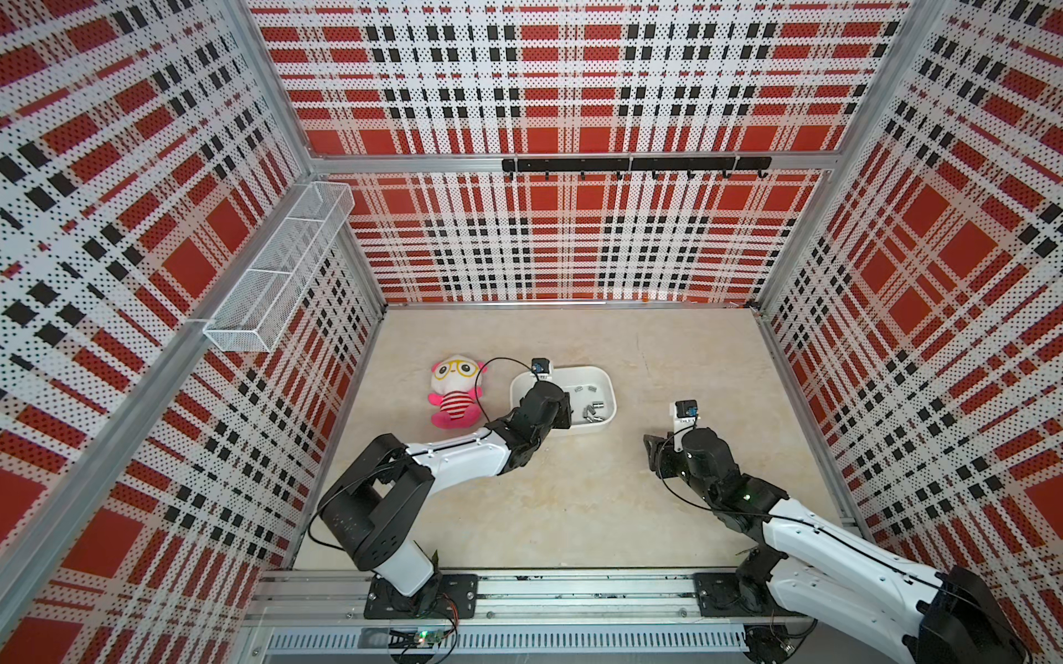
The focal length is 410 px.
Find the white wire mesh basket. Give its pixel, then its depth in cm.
(254, 317), 69.4 cm
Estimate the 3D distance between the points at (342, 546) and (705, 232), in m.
1.054
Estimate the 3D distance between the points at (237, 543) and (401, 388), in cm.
44.0
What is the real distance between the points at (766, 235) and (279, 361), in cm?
121.5
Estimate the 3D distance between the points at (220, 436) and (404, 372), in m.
0.433
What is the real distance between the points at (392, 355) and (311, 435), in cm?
28.5
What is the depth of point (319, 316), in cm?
97.6
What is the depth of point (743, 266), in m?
1.184
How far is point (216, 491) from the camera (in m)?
0.675
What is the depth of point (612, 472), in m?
0.908
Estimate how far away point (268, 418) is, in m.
0.800
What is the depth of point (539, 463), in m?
0.917
